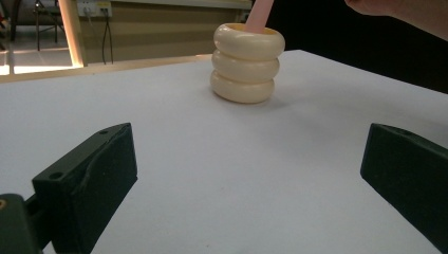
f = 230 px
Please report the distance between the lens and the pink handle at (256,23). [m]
0.332 meters
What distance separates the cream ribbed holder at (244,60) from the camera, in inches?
12.3 inches
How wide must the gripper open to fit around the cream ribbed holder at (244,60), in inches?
3.8 inches
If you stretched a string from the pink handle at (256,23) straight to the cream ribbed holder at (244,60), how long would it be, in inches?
2.6 inches
